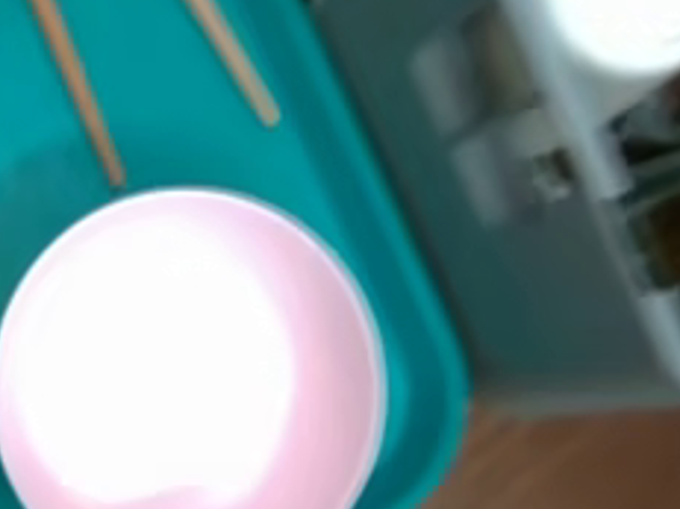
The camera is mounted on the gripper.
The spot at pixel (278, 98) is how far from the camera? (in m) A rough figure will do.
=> 0.35 meters
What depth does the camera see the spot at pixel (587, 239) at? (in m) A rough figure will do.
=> 0.29 meters
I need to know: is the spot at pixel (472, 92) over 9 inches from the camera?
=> yes
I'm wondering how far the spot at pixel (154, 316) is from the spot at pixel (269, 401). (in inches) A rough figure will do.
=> 2 inches
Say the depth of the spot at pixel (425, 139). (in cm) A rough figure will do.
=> 33 centimeters
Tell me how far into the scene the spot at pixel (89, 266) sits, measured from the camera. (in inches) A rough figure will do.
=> 11 inches
